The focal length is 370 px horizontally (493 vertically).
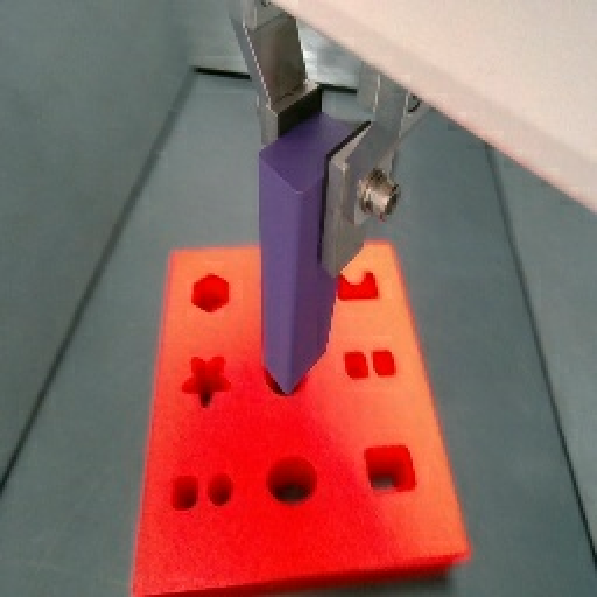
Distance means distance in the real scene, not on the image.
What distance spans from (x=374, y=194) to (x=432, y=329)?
323 millimetres

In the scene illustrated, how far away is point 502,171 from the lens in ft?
1.723

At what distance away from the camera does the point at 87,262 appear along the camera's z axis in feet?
1.331

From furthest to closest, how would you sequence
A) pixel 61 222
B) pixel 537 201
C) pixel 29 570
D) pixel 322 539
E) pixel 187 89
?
pixel 187 89, pixel 537 201, pixel 61 222, pixel 29 570, pixel 322 539

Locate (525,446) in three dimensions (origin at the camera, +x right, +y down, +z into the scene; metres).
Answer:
(0.221, 0.103, 0.341)

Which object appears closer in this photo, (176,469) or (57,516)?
(176,469)

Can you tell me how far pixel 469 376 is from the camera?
37.5 centimetres

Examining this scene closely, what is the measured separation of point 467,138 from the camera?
0.579 m

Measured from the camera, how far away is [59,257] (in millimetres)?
382

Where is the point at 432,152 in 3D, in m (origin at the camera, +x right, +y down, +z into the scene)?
(0.217, -0.171, 0.558)

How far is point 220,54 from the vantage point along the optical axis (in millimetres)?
623

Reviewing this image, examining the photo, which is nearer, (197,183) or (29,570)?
(29,570)

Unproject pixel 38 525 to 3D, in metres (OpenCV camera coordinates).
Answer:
(-0.204, 0.136, 0.292)

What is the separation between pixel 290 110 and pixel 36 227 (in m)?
0.356

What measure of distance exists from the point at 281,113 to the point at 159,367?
230 millimetres

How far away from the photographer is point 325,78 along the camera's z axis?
61.8cm

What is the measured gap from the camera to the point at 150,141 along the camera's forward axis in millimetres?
519

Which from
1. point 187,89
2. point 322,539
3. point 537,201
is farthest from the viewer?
point 187,89

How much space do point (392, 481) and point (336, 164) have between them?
24.9 centimetres

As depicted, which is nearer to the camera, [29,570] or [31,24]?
[29,570]

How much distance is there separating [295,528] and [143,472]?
14.5 centimetres

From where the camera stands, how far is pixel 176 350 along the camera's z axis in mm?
315

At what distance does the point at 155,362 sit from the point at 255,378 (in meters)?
0.122
